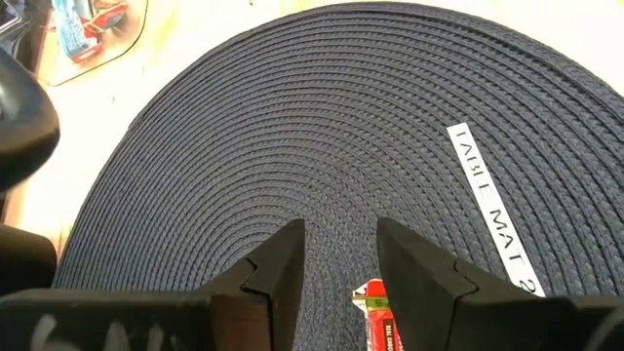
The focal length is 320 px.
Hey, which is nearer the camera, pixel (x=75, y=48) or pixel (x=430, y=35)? pixel (x=430, y=35)
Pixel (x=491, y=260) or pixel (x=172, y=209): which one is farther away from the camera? pixel (x=172, y=209)
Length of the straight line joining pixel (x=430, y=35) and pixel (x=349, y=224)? 0.117 m
